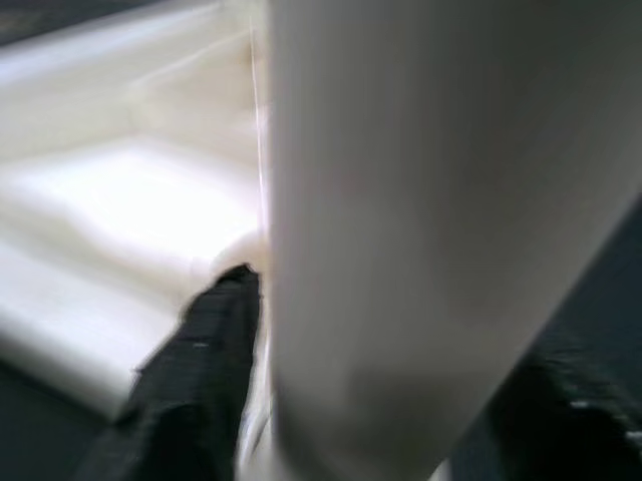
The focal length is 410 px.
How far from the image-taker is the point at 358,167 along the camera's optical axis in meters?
0.050

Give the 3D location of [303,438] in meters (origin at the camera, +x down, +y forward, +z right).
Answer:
(0.037, 0.074, -0.003)

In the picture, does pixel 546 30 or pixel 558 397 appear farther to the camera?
pixel 558 397

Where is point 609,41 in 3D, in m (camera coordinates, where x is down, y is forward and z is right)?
(-0.019, 0.038, 0.027)

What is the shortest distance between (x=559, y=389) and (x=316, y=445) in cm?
4.1

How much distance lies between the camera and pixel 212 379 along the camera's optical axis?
6.2 cm

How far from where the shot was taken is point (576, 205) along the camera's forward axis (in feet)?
0.163

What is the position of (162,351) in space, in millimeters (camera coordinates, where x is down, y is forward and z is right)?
(19, 64, -26)

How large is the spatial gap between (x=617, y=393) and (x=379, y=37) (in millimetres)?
60

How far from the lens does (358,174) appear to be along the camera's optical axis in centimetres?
5.1

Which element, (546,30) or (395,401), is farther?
(395,401)

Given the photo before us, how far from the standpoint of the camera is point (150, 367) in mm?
62

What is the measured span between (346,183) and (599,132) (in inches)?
1.13

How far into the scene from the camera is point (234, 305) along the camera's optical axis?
76 mm

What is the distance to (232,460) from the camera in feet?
0.214

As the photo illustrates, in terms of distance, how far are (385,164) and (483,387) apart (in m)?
0.038

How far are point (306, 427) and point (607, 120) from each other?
6.4 cm

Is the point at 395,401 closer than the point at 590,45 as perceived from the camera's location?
No

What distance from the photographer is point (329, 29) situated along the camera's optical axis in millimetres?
46

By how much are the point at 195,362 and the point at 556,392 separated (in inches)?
2.13

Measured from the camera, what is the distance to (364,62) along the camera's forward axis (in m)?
0.045
